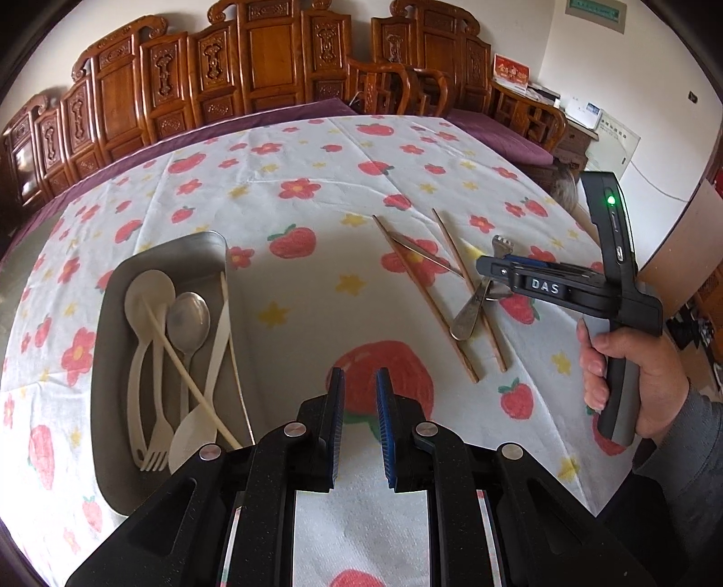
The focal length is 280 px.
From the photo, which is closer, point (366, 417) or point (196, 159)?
point (366, 417)

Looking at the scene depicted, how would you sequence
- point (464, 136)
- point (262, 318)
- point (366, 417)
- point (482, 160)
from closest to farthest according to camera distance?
point (366, 417) < point (262, 318) < point (482, 160) < point (464, 136)

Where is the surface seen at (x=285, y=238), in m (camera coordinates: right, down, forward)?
(-0.079, -0.072, 0.278)

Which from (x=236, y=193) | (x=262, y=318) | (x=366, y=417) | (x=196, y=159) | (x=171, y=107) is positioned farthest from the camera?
(x=171, y=107)

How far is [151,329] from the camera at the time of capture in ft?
0.623

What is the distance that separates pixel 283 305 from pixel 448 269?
163 mm

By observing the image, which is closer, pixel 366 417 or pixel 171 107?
pixel 366 417

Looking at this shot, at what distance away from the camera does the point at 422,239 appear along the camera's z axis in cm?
29.2

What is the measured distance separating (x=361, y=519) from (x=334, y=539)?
23 millimetres

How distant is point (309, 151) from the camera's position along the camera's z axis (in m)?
0.408

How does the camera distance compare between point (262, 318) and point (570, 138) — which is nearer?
point (262, 318)

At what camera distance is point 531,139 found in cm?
98.5

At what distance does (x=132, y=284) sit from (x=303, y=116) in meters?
0.919

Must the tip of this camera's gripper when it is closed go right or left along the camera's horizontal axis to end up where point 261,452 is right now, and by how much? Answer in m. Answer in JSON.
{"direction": "left", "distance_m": 0.027}

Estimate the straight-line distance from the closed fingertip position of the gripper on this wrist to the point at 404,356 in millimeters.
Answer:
89

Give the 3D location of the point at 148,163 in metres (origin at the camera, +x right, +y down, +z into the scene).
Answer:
(-0.462, -0.313, 0.411)

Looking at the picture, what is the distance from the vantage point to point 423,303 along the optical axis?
0.797 feet

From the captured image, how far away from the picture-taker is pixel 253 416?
139mm

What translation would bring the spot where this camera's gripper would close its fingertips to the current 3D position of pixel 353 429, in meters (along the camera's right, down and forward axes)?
(-0.005, 0.049, 0.047)

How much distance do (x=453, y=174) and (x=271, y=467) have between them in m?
0.459

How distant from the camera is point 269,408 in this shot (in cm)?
18.0

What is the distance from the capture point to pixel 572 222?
370 mm

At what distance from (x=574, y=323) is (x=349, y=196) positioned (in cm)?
31.1

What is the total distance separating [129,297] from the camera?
0.188 m

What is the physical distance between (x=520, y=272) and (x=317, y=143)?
414 millimetres

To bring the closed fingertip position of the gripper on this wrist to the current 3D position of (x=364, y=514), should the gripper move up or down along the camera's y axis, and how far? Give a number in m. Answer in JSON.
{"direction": "down", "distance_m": 0.099}

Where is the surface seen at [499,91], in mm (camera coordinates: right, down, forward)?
(746, -1159, 1014)
